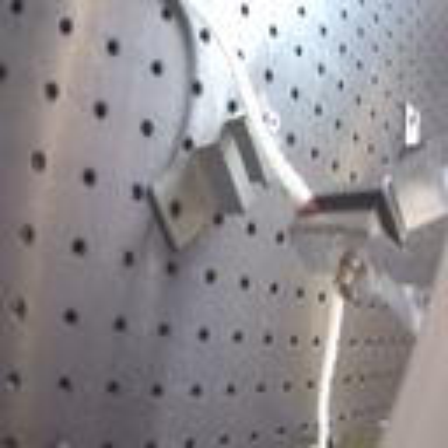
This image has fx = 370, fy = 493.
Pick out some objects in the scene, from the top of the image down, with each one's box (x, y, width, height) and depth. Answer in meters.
small white bracket: [406, 102, 18, 45], 0.349 m
gray metal bracket: [150, 112, 123, 140], 0.183 m

